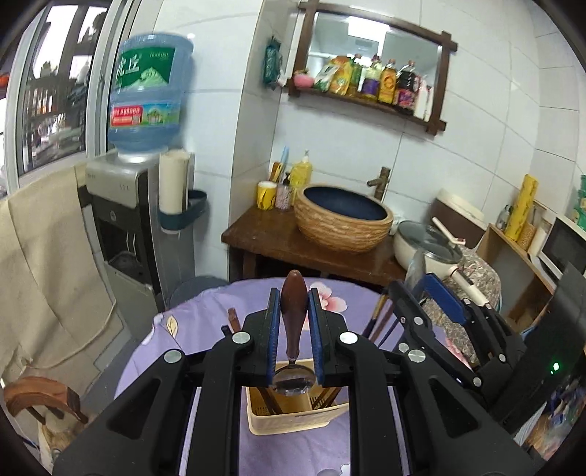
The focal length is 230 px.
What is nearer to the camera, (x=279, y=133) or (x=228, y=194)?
(x=228, y=194)

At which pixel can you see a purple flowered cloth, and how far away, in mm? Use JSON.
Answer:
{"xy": [198, 322], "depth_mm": 416}

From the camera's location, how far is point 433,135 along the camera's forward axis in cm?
83.5

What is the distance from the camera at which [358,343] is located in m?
0.073

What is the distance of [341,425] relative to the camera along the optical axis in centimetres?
27.9

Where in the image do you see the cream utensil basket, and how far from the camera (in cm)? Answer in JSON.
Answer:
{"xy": [293, 416], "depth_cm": 18.1}

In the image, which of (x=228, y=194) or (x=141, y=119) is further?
(x=228, y=194)

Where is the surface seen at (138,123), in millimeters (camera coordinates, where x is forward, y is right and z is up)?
(468, -436, 319)

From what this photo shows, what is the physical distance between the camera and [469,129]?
2.511 feet

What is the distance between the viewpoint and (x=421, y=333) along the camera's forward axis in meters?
0.118

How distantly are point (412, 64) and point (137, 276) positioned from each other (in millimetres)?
1393

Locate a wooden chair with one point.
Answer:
(40, 395)

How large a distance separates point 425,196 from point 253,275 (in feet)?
2.941

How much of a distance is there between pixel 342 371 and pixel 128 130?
0.725 m

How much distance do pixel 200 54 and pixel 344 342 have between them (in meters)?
0.876

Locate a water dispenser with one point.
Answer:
(143, 234)

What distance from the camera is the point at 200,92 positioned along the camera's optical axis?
60.3 cm

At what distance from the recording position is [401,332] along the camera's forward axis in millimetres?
481

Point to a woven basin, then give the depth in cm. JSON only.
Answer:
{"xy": [342, 218], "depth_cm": 68.3}

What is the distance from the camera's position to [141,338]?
891 millimetres

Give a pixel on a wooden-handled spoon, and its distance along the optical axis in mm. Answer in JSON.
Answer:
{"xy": [293, 311], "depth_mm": 114}

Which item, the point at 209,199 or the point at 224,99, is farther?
the point at 209,199

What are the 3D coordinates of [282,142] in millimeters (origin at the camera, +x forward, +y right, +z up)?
(1021, -52, 453)
